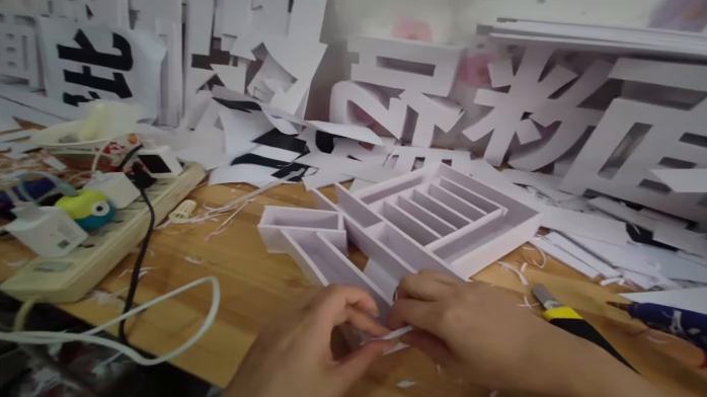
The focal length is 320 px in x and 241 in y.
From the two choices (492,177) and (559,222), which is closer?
(559,222)

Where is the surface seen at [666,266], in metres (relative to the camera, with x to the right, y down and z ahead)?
(0.365, 0.106, 0.339)

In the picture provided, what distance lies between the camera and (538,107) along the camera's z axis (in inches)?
18.49

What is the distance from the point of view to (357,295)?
220mm

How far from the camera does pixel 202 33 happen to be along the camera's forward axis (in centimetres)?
64.6

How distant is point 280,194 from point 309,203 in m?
0.057

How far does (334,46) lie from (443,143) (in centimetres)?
32.3

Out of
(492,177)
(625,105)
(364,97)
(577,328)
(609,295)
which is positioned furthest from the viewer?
(364,97)

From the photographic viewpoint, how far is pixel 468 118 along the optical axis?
59.3cm

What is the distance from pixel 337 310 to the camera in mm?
210

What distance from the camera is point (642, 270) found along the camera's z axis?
0.341 meters

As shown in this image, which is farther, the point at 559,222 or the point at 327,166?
the point at 327,166

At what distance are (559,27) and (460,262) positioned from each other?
0.400 meters

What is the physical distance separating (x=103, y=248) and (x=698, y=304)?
632 millimetres

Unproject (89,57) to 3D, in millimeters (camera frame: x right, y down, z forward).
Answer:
(-563, -405, 750)

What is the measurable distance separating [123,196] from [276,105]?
0.295 m

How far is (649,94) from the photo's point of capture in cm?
37.9

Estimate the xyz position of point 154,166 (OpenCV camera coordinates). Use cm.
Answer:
(-27.7, -6.2, 49.1)

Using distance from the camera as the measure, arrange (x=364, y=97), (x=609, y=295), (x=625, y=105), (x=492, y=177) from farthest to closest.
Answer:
(x=364, y=97) > (x=492, y=177) > (x=625, y=105) > (x=609, y=295)

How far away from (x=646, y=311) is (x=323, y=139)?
0.587 m

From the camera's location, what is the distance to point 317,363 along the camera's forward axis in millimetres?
196

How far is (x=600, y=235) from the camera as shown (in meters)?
0.386

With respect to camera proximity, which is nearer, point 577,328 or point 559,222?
point 577,328
